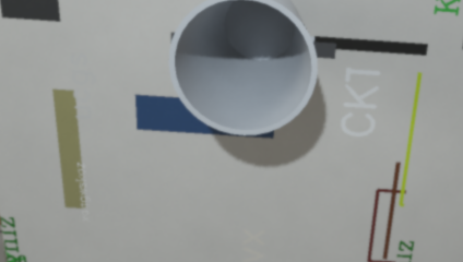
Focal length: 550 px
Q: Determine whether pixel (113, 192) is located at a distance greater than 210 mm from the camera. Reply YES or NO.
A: YES
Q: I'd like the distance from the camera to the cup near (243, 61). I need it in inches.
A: ~14.8 in
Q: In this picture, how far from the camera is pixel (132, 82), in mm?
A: ~406 mm
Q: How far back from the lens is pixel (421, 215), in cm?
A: ~41.8 cm
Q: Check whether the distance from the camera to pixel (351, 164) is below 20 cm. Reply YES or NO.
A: NO
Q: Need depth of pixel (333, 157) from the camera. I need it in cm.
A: ~40.8 cm
